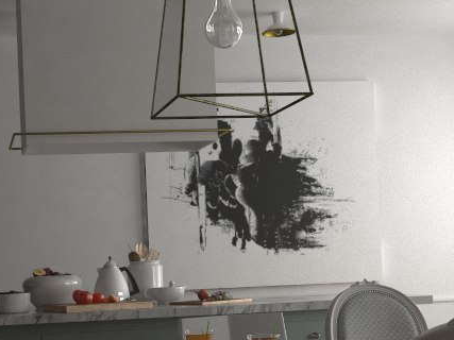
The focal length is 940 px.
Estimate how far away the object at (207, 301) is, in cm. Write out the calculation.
Edge pixels: (170, 303), (251, 300)
Actual size ≈ 37.9 cm
Size in pixels = √((251 − 170)² + (303 − 300)²) = 81 px
Depth = focal length × actual size ÷ size in pixels = 940 × 37.9 ÷ 81 = 439.8 cm
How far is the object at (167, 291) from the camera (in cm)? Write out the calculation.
Edge pixels: (148, 298), (184, 286)
Actual size ≈ 18.1 cm
Size in pixels = √((184 − 148)² + (298 − 286)²) = 38 px
Depth = focal length × actual size ÷ size in pixels = 940 × 18.1 ÷ 38 = 447.7 cm
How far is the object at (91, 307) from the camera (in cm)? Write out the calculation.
Edge pixels: (43, 309), (153, 304)
Actual size ≈ 48.4 cm
Size in pixels = √((153 − 43)² + (309 − 304)²) = 110 px
Depth = focal length × actual size ÷ size in pixels = 940 × 48.4 ÷ 110 = 413.6 cm
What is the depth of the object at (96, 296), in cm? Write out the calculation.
Edge pixels: (72, 295), (118, 302)
Actual size ≈ 20.7 cm
Size in pixels = √((118 − 72)² + (302 − 295)²) = 47 px
Depth = focal length × actual size ÷ size in pixels = 940 × 20.7 ÷ 47 = 414.0 cm
